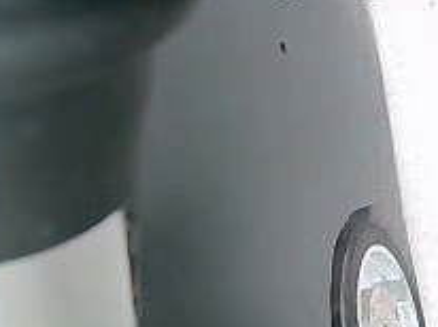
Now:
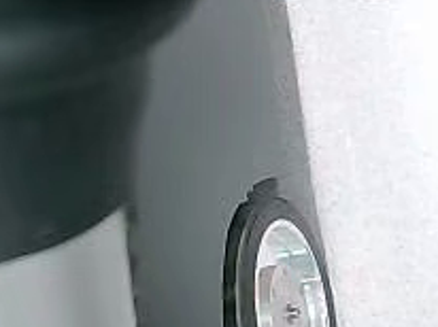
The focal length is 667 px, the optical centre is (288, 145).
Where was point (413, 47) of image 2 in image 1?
out of view
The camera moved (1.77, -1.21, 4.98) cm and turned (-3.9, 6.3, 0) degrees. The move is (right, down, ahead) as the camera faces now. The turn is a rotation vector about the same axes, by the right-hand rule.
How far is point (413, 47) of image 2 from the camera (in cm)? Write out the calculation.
Same point in image 1: out of view, so can't triangulate
Depth ≈ 65.5 cm
